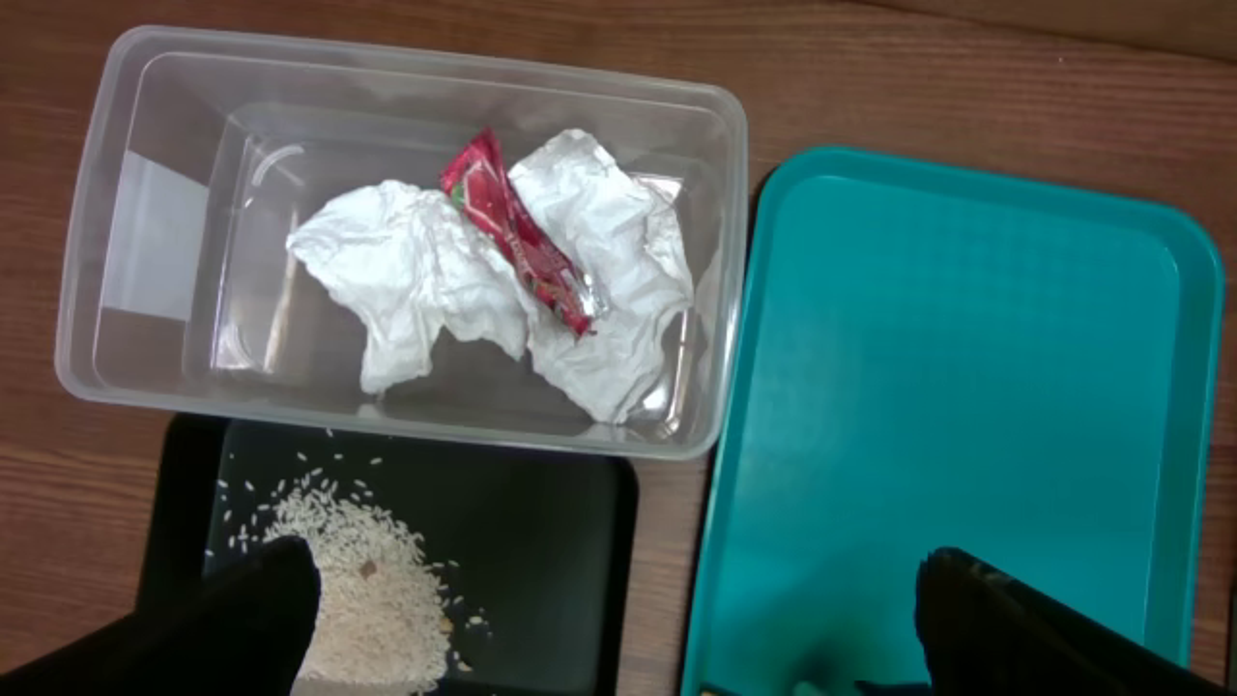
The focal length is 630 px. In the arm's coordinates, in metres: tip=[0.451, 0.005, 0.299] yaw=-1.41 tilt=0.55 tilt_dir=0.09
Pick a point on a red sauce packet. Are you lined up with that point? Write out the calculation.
Red sauce packet: pixel (518, 236)
Spot straight below the gripper: (598, 459)
Error right in the picture ≈ -0.046 m
Error up in the picture ≈ 0.123 m
Picture right, in the arm's axes = (cos(yaw), sin(yaw)) = (cos(-1.41), sin(-1.41)) = (0.160, -0.987)
Picture up, in the arm's axes = (-sin(yaw), cos(yaw)) = (0.987, 0.160)
Move = error right · picture right + error up · picture up = -0.046 · (0.160, -0.987) + 0.123 · (0.987, 0.160) = (0.114, 0.065) m
New position = tip + move = (0.451, 0.005) + (0.114, 0.065) = (0.565, 0.070) m
Length of the move = √(0.114² + 0.065²) = 0.131 m
Lined up (within 0.02 m)? 0.131 ≥ 0.02, so no
